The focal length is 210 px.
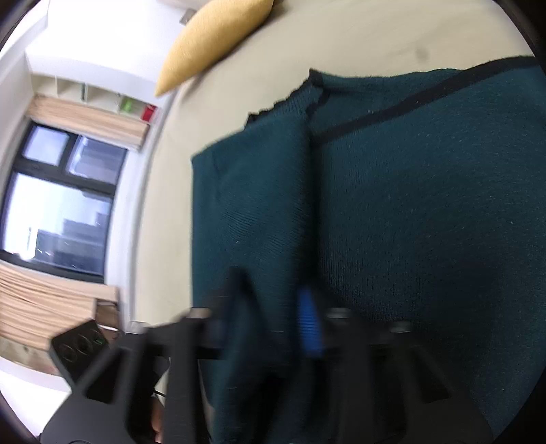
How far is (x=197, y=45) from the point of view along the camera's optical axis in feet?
1.13

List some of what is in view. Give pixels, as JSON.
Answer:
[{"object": "window", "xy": [58, 205]}]

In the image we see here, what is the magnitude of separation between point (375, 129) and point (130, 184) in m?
2.88

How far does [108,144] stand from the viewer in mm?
2102

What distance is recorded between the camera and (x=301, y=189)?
0.12 meters

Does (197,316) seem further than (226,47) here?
No

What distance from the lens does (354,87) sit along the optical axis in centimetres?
11.8

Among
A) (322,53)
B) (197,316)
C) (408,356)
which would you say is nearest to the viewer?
(408,356)

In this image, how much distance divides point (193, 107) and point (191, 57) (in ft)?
0.45

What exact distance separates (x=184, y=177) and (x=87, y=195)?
270.3 centimetres

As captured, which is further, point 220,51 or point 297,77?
point 220,51

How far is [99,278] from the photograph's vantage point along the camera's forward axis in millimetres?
2085

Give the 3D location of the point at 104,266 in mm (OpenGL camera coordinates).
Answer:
(-2142, -593, -2147)

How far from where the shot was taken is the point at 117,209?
7.178ft

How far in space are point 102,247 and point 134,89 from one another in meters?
1.96

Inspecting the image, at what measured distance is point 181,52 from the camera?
37.3 centimetres

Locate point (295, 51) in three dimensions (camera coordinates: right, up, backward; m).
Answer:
(0.036, 0.210, -0.197)

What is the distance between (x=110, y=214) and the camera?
2.20 metres
